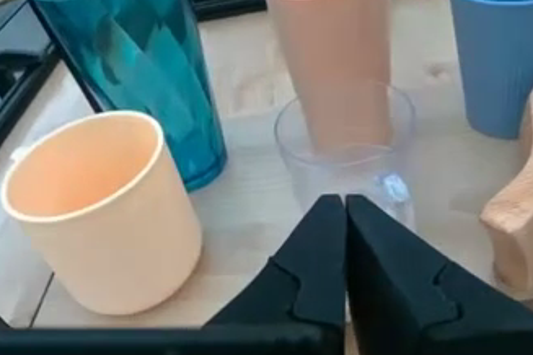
Suppose a robot drags the orange cup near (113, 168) a little to the right. Relative to the image, is that toward the centre or away from the centre? Answer: Toward the centre.
To slide the orange cup to the horizontal centre of the photo, which way should it move, left or right? Answer: Right.
